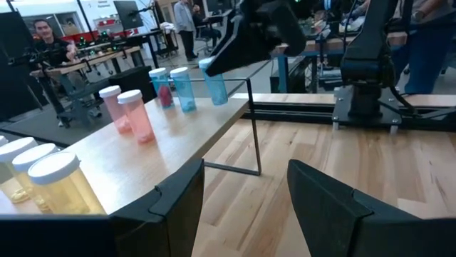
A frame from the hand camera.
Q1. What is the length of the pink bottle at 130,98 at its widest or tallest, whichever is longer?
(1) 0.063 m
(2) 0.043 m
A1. 1

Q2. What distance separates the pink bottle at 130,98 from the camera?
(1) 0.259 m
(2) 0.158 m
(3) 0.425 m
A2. 1

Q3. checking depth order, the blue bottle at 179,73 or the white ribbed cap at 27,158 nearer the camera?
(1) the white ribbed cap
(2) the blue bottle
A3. 1

